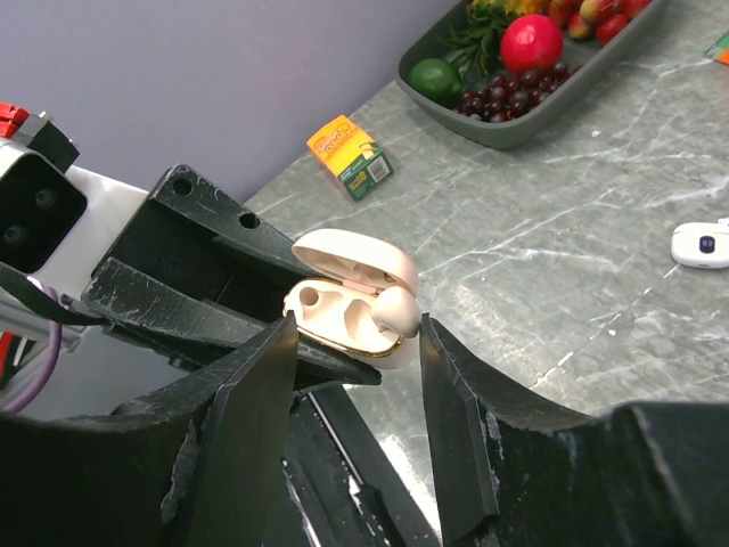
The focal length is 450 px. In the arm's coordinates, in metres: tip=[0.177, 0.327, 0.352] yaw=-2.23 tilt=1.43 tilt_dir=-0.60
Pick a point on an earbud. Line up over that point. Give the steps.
Earbud: pixel (395, 310)
Going straight down, the gripper lands at: (374, 342)
Error right in the picture ~ 0.013 m
Error up in the picture ~ 0.004 m
Picture right, in the arm's axes = (cos(yaw), sin(yaw)) = (cos(-2.23), sin(-2.23)) = (-0.612, -0.790)
Picture up, in the arm's axes = (-sin(yaw), cos(yaw)) = (0.790, -0.612)
Move = error right * picture right + error up * picture up = 0.013 * (-0.612, -0.790) + 0.004 * (0.790, -0.612) = (-0.005, -0.013) m
Goal = tip + move = (0.177, 0.327) + (-0.005, -0.013) = (0.172, 0.314) m
Length of the move = sqrt((-0.005)**2 + (-0.013)**2) = 0.014 m
Lined up before moving (within 0.02 m)? 0.014 < 0.02, so yes
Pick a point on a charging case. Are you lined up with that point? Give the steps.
Charging case: pixel (358, 264)
Going straight down, the gripper lands at: (374, 342)
Error right in the picture ~ -0.003 m
Error up in the picture ~ 0.029 m
Picture right, in the arm's axes = (cos(yaw), sin(yaw)) = (cos(-2.23), sin(-2.23)) = (-0.612, -0.790)
Picture up, in the arm's axes = (-sin(yaw), cos(yaw)) = (0.790, -0.612)
Move = error right * picture right + error up * picture up = -0.003 * (-0.612, -0.790) + 0.029 * (0.790, -0.612) = (0.025, -0.015) m
Goal = tip + move = (0.177, 0.327) + (0.025, -0.015) = (0.202, 0.312) m
Length of the move = sqrt(0.025**2 + (-0.015)**2) = 0.029 m
Lined up (within 0.02 m)? 0.029 >= 0.02, so no
